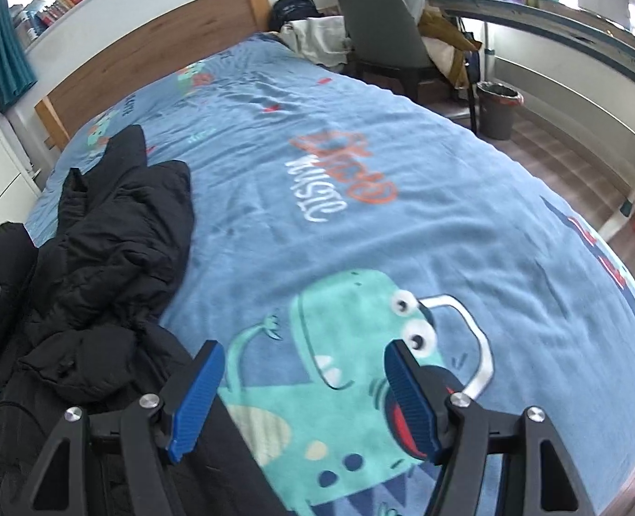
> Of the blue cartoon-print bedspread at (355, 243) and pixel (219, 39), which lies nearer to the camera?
blue cartoon-print bedspread at (355, 243)
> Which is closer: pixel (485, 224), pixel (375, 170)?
pixel (485, 224)
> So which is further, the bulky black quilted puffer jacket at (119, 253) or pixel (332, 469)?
bulky black quilted puffer jacket at (119, 253)
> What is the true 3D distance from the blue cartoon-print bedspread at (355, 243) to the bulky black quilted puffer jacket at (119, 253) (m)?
0.242
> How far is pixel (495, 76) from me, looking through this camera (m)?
1.182
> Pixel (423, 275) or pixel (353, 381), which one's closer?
pixel (353, 381)
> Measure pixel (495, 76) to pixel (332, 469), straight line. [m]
1.929
